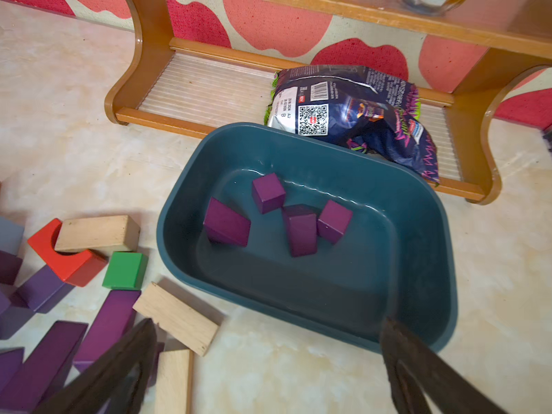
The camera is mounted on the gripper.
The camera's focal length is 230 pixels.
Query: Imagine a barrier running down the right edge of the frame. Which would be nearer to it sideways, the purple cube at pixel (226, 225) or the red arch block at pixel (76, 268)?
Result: The purple cube.
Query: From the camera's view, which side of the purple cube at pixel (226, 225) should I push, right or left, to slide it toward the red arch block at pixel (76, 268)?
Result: Right.
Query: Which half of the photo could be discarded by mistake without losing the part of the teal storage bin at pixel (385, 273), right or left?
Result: Left.
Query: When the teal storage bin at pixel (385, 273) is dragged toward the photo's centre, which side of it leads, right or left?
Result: Left.
